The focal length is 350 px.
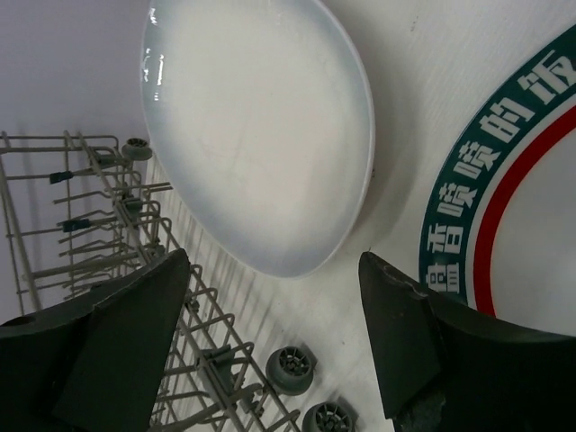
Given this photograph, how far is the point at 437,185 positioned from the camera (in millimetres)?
149

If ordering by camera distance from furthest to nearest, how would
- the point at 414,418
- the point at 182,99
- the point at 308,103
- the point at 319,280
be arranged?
the point at 182,99
the point at 319,280
the point at 308,103
the point at 414,418

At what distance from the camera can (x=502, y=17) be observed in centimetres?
14.3

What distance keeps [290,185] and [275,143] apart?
0.112 feet

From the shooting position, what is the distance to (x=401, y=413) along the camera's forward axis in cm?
9.8

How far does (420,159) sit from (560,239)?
7.0 centimetres

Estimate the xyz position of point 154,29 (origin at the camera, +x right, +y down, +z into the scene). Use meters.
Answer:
(-0.131, -0.188, 0.341)

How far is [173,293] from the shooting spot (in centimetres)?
13.1

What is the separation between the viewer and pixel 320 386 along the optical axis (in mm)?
266

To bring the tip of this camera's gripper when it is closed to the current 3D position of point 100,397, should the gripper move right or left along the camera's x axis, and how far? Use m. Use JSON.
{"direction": "left", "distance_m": 0.037}

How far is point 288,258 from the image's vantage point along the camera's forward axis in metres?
0.234

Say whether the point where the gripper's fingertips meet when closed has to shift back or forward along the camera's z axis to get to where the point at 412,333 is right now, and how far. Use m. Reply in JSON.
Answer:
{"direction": "back", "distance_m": 0.058}

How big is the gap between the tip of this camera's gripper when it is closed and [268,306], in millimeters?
168

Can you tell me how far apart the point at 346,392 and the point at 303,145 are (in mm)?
175

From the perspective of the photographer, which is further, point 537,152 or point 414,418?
point 537,152

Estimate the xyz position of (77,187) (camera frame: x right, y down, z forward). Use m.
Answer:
(-0.281, -0.045, 0.466)

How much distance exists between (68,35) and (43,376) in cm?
41.6

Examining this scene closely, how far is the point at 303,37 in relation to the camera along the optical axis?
21.5 cm

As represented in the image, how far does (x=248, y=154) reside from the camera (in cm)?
28.7

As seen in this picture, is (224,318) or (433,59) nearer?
(433,59)

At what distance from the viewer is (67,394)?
0.068m

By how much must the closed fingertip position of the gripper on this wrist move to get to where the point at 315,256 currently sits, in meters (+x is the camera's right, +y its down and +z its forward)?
(0.022, 0.004, 0.060)

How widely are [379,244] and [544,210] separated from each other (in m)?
0.087

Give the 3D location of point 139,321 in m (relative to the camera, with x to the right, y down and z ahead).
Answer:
(-0.043, 0.029, 0.100)

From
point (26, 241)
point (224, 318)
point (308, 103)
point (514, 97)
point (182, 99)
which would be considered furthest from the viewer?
point (26, 241)

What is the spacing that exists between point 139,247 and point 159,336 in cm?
20.4

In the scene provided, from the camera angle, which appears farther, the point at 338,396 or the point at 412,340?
the point at 338,396
